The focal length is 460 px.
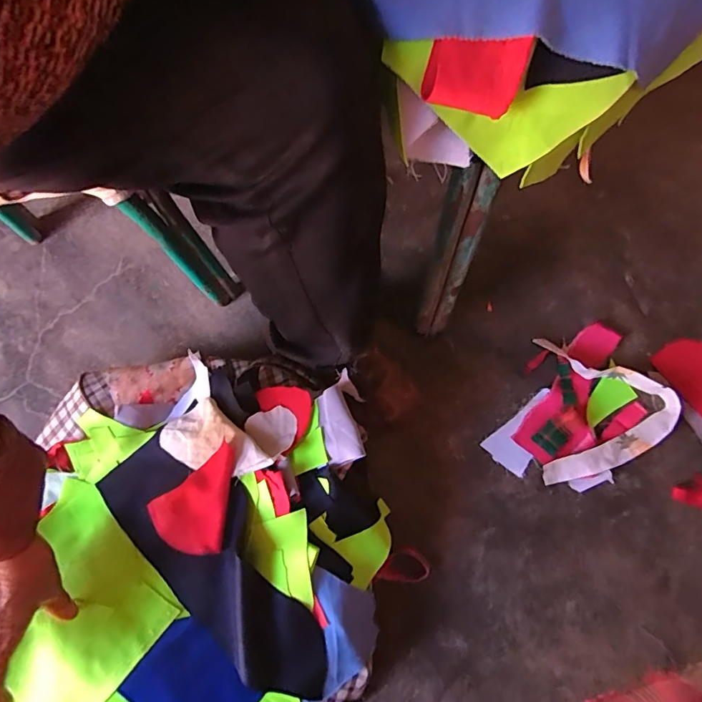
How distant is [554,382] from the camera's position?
0.624 metres

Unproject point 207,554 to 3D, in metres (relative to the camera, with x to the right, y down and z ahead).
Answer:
(-0.160, 0.228, 0.507)

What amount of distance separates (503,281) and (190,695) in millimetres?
617

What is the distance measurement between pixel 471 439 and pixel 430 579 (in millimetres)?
182

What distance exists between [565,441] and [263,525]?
1.298 feet

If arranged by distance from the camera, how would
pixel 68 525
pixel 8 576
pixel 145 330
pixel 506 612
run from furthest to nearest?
1. pixel 145 330
2. pixel 506 612
3. pixel 68 525
4. pixel 8 576

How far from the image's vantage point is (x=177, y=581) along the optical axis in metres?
0.497

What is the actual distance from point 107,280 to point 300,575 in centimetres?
50.5

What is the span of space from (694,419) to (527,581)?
313 millimetres

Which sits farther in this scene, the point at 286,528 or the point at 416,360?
the point at 416,360

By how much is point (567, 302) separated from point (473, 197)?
0.329 metres

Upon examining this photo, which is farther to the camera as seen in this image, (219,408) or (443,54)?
(219,408)

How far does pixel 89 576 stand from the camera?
474mm

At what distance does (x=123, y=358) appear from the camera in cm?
65.2

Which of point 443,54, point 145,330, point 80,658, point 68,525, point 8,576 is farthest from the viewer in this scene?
point 145,330

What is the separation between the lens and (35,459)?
0.408 metres

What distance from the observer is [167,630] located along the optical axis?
1.573 feet

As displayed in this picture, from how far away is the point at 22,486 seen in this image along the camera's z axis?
391 millimetres

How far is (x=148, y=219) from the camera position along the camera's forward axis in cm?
47.5

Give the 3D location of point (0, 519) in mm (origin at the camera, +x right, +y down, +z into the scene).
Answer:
(-290, 139, 372)

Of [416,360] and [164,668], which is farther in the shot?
[416,360]

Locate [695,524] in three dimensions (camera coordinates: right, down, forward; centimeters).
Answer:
(42.5, 21.5, 57.3)

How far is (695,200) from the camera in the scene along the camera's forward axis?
71.0cm
